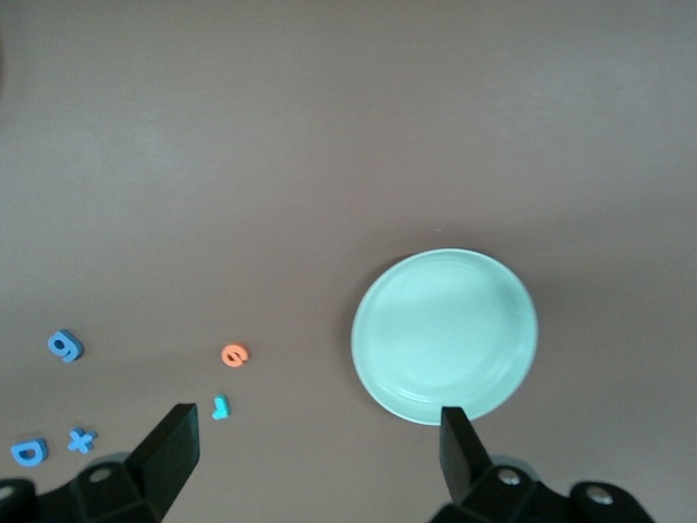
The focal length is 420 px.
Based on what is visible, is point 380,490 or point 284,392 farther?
point 380,490

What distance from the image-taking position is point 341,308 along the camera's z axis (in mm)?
460

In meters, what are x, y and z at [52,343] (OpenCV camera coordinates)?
(-0.319, 0.086, 0.446)

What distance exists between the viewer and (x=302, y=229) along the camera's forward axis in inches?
17.38

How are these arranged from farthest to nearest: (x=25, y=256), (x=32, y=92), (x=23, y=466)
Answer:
(x=23, y=466)
(x=25, y=256)
(x=32, y=92)

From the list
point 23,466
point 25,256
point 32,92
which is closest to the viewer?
point 32,92

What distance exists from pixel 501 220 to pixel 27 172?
48.8 centimetres

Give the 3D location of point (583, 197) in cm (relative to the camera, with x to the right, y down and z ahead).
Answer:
(24.9, -7.0, 44.9)

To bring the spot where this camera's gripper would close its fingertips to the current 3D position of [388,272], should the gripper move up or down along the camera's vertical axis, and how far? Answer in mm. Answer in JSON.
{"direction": "up", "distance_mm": 50}

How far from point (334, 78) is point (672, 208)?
15.31 inches

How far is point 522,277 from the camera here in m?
0.46

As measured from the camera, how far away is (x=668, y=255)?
1.527 ft

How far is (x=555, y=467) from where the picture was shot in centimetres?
51.2

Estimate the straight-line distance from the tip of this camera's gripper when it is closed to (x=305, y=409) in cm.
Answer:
33.8

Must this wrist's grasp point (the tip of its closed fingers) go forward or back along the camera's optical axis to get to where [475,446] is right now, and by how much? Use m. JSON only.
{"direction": "back", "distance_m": 0.044}

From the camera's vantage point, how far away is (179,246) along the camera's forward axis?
43.9 centimetres

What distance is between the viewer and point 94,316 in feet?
1.47

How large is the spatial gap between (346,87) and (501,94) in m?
0.16

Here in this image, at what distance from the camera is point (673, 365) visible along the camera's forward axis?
1.613 feet

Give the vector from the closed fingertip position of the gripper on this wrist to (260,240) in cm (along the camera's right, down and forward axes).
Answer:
(-8.4, -8.4, 27.8)

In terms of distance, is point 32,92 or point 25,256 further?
point 25,256

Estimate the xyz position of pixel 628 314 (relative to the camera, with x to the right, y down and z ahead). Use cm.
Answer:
(31.7, 5.8, 47.7)

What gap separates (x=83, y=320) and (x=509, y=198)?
47.4 cm

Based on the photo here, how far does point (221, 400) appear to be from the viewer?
47.0cm

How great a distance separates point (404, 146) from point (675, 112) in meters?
0.29

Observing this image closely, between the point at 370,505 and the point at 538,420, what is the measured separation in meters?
0.23

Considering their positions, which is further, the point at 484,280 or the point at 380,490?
the point at 380,490
